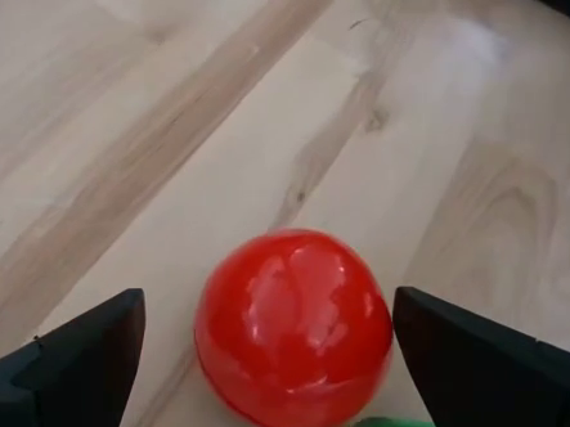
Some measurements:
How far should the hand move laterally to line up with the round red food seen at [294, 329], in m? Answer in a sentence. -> To be in line with the round red food seen at [294, 329], the fingertips should slide 0.004 meters to the right.
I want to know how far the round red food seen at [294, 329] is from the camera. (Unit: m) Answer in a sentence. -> The depth of the round red food seen at [294, 329] is 0.094 meters.
